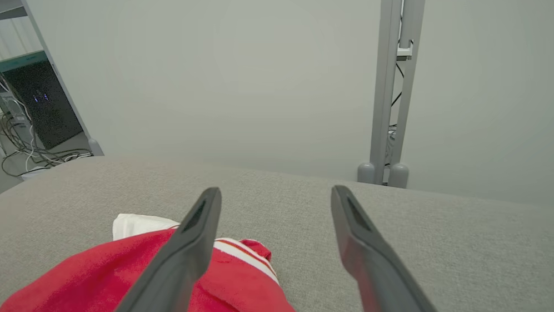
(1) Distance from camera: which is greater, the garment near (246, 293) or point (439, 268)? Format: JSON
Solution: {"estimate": "point (439, 268)"}
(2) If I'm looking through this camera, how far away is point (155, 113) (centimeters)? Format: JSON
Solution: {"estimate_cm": 83.7}
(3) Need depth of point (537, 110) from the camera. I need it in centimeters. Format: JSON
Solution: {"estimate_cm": 48.9}
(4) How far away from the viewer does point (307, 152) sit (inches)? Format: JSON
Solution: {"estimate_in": 27.7}
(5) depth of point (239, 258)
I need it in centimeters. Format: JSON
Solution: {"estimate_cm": 19.1}
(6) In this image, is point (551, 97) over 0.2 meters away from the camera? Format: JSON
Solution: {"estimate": true}
